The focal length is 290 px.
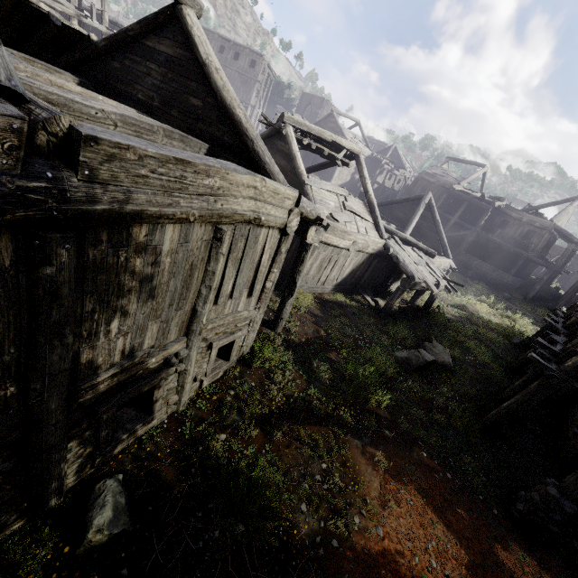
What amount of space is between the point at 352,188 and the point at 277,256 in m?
37.6

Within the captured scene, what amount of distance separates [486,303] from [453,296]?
3.35 m

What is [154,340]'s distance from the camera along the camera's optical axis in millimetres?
4609

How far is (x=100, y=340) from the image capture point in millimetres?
3607

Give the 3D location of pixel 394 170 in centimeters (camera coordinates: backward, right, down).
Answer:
(-4009, 1460, -1648)

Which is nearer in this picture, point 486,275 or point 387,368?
point 387,368

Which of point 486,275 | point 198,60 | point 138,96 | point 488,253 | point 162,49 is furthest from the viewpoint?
point 488,253

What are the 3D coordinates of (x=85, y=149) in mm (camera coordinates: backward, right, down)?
(-2490, -1755, -1202)

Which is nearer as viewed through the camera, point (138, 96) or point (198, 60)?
point (198, 60)

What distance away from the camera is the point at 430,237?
21859 millimetres

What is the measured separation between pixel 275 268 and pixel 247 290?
0.98 metres

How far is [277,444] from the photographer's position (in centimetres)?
653

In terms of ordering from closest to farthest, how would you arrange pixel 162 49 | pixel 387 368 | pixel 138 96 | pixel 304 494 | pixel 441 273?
pixel 304 494
pixel 162 49
pixel 138 96
pixel 387 368
pixel 441 273

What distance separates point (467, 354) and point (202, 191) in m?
15.2

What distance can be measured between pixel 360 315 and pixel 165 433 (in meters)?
10.1

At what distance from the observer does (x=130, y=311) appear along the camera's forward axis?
3805 mm

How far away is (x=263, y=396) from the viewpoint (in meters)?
7.38

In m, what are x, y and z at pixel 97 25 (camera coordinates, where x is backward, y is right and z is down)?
(-19.02, -12.63, -17.32)

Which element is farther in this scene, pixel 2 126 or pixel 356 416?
pixel 356 416

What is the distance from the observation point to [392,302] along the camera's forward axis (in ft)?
47.1

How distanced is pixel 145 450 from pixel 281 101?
62.9 metres

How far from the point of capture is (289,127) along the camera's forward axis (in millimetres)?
12898

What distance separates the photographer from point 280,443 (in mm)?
6574
